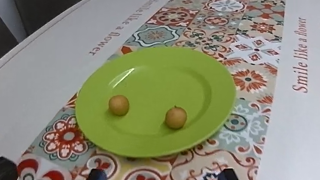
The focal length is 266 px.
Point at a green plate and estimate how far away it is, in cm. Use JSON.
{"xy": [193, 74], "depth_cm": 39.2}
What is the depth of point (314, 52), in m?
0.419
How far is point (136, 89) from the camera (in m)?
0.389
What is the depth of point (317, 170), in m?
0.256
